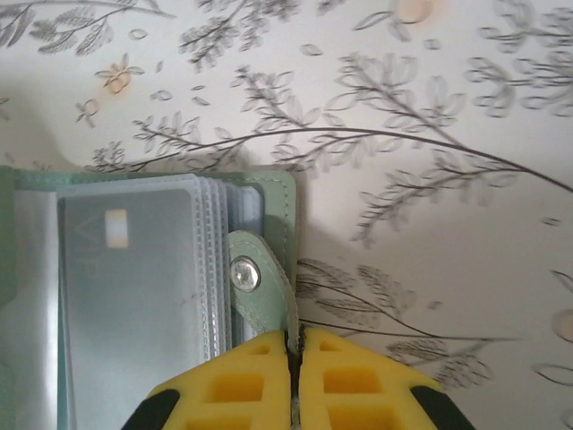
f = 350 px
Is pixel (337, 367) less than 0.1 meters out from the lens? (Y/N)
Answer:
Y
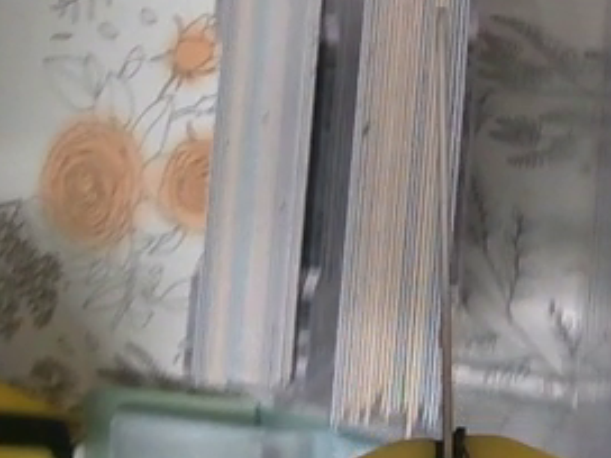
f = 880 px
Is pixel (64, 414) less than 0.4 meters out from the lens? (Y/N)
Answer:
Y
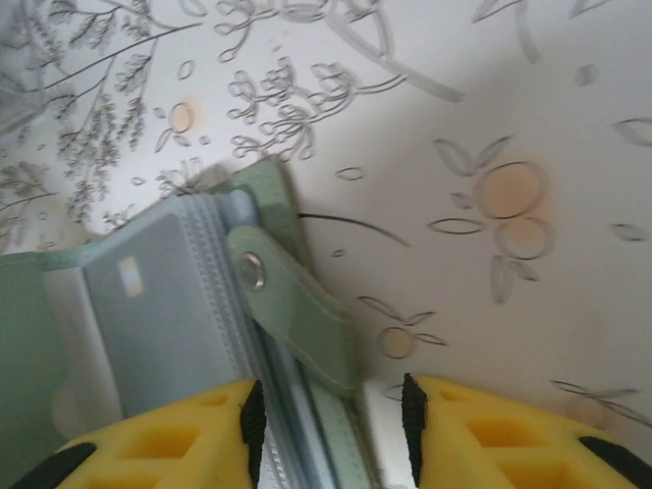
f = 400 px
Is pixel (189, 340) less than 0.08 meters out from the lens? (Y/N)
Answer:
N
